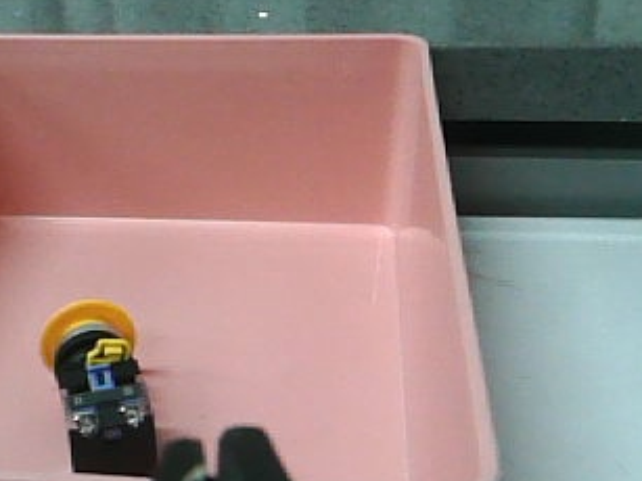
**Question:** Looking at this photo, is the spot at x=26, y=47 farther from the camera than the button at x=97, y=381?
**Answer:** yes

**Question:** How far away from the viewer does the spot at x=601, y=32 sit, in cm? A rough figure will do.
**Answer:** 53cm

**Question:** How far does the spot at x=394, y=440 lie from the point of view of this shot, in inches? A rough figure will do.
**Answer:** 15in

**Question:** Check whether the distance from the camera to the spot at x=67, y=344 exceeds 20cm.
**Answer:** yes

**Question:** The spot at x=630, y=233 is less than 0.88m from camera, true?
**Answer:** yes

